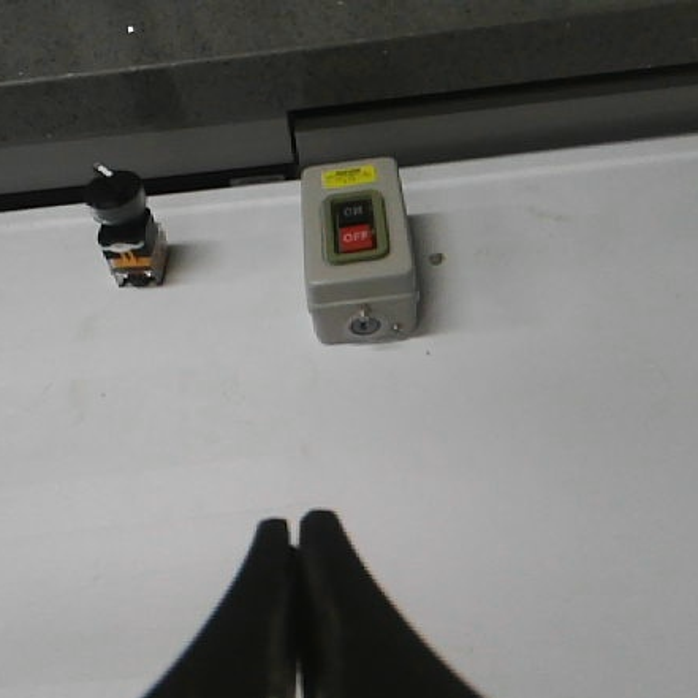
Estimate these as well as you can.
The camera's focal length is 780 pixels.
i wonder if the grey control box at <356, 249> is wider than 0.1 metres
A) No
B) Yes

A) No

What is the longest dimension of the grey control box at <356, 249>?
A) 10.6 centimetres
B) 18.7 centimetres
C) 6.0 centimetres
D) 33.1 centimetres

A) 10.6 centimetres

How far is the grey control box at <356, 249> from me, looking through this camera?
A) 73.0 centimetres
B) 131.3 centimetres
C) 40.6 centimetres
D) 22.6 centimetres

C) 40.6 centimetres

